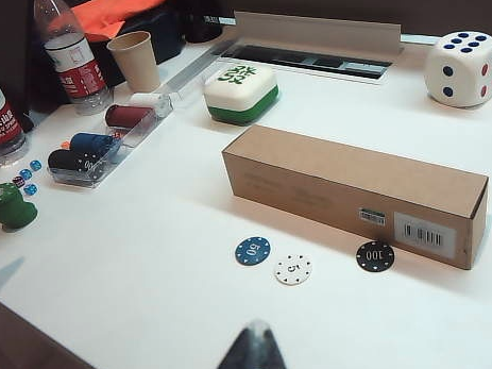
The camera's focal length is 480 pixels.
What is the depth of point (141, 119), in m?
0.736
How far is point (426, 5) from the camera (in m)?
0.807
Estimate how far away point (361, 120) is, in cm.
69.6
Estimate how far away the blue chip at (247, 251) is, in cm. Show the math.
Physical size ≈ 3.9 cm
Opposite edges: (235, 251), (270, 251)
Size in pixels = 270 - 235 = 35 px
Distance from the camera = focal length × physical size / size in pixels = 480 × 3.9 / 35 = 53.5 cm
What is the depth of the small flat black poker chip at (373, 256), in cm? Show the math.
Physical size ≈ 3.8 cm
Opposite edges: (356, 256), (394, 256)
Size in pixels = 394 - 356 = 38 px
Distance from the camera = focal length × physical size / size in pixels = 480 × 3.8 / 38 = 48.0 cm
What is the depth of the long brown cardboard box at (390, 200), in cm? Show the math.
Physical size ≈ 29.5 cm
Opposite edges: (223, 159), (484, 224)
Size in pixels = √((484 - 223)² + (224 - 159)²) = 269 px
Distance from the camera = focal length × physical size / size in pixels = 480 × 29.5 / 269 = 52.6 cm
